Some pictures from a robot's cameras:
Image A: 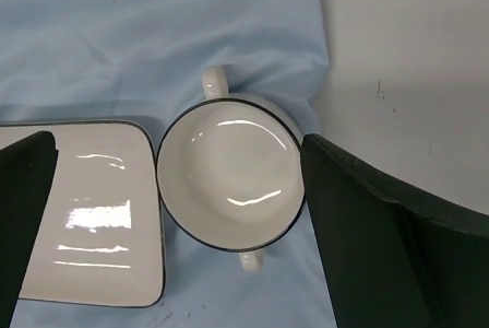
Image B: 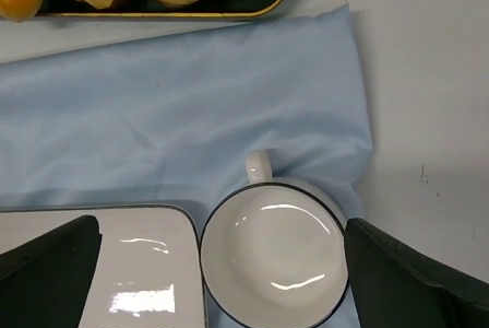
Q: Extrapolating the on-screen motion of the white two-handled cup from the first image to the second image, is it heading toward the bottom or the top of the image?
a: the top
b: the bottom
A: b
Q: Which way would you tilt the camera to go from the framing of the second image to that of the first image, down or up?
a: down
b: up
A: a
